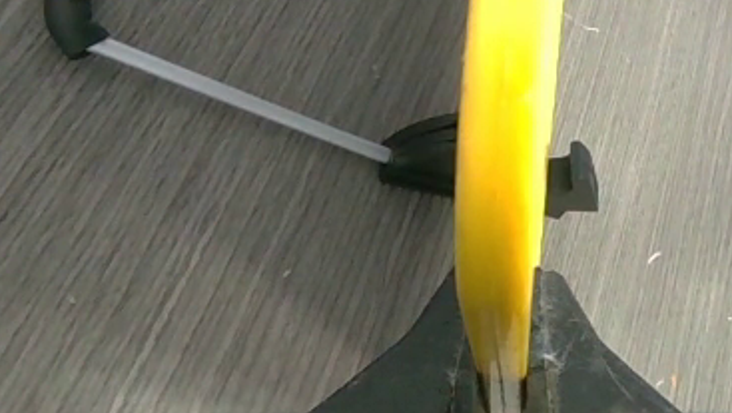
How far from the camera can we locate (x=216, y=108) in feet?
0.794

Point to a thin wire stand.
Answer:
(238, 96)

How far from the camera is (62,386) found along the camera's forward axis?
0.677 ft

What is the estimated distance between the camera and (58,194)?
21.6 centimetres

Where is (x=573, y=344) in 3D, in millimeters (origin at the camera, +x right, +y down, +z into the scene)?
(25, 17, 103)

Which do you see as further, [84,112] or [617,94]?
[617,94]

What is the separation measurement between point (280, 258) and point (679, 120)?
0.666ft

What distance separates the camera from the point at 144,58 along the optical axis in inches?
9.15

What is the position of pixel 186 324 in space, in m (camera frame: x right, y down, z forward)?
(-0.043, 0.029, 0.224)

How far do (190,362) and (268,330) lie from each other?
0.022 m

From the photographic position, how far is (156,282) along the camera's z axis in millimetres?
222

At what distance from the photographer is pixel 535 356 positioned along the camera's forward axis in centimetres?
9.7

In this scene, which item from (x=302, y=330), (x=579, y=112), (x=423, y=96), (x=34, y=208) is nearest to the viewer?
(x=34, y=208)

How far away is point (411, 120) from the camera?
10.94 inches

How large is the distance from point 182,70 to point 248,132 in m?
0.024

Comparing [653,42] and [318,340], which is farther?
[653,42]

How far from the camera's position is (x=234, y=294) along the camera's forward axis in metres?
0.232

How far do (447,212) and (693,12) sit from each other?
19.1 centimetres
